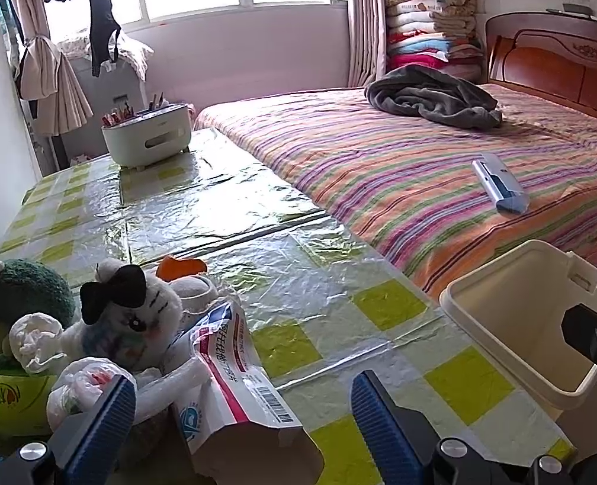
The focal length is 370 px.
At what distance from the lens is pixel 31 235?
54.1cm

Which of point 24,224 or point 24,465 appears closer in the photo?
point 24,465

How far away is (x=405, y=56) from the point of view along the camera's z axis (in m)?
2.52

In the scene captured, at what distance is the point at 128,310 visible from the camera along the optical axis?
21.5 centimetres

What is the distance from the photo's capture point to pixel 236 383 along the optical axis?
0.694 ft

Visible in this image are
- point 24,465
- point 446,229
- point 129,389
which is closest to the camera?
point 24,465

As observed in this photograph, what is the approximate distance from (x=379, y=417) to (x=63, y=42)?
234.1 cm

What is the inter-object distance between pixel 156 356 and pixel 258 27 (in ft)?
9.44

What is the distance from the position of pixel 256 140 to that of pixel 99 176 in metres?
0.41

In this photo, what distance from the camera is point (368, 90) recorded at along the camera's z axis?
1139 mm

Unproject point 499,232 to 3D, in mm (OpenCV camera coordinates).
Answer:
(262, -19, 420)

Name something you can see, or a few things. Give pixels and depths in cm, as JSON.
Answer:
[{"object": "crumpled plastic bag", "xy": [83, 388], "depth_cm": 13.3}, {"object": "white organiser box", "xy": [146, 140], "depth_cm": 75.4}, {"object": "striped bed", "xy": [421, 174], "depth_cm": 58.0}, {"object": "checked table", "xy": [380, 305], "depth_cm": 32.5}, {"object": "white paper bag", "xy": [244, 401], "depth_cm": 19.0}, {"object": "green plush toy", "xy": [19, 295], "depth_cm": 25.3}]

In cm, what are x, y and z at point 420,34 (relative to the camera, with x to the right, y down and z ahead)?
(97.3, -158.7, 233.4)

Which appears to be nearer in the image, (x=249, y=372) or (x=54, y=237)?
(x=249, y=372)

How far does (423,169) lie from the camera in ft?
1.98

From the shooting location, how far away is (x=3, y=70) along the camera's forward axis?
3.364 ft

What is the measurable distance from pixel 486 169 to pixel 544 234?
140mm

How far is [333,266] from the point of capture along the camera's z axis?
387 mm
